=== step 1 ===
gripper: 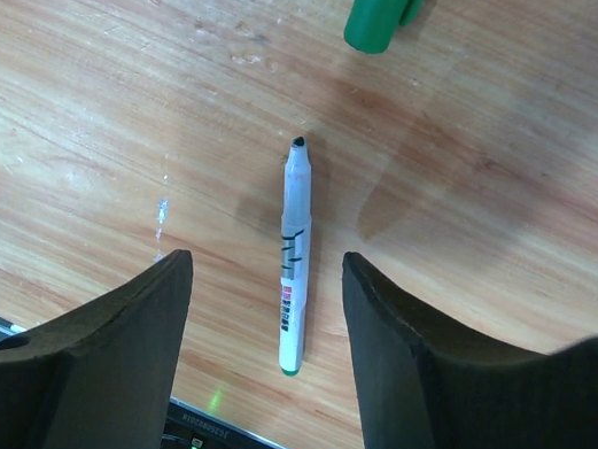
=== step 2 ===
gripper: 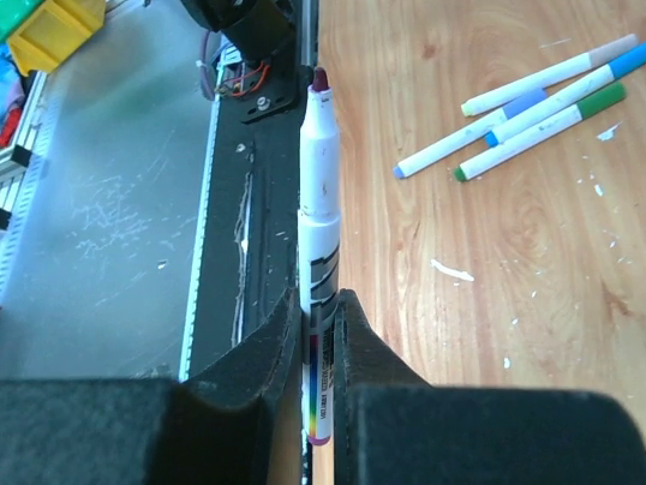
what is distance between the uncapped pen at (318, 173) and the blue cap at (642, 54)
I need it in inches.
Around 12.3 in, point to point.

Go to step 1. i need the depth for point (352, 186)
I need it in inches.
I'd say 5.5 in.

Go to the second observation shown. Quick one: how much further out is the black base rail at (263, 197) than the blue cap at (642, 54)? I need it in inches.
It's 5.5 in deeper.

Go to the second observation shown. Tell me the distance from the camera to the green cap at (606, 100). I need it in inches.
Estimated at 11.9 in.

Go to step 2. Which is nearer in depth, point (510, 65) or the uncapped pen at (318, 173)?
The uncapped pen at (318, 173) is nearer the lens.

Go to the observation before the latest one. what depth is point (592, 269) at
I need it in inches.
Roughly 5.3 in.

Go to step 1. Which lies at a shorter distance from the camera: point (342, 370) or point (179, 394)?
Closer: point (342, 370)

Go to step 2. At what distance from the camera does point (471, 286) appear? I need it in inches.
12.2 in or so.

